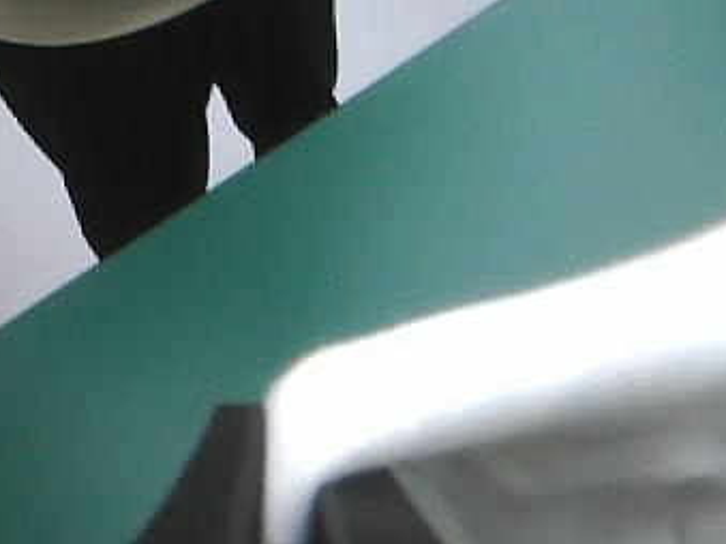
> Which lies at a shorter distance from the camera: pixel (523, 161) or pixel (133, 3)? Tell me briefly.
Should be pixel (523, 161).
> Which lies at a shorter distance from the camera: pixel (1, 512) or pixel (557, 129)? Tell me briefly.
Should be pixel (1, 512).
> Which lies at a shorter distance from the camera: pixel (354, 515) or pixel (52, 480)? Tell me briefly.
Should be pixel (354, 515).
